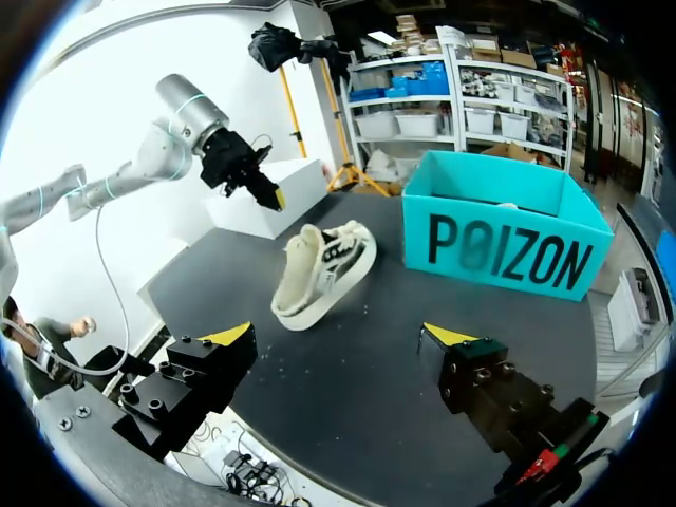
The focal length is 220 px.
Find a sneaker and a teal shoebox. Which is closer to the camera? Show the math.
Sneaker: pixel (327, 261), depth ≈ 36.7 cm
Teal shoebox: pixel (496, 252), depth ≈ 29.2 cm
Compare the depths: 29.2 < 36.7
Closer to the camera: teal shoebox
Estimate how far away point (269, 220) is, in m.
0.60
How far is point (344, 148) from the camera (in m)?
2.25
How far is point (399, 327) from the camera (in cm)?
32.3
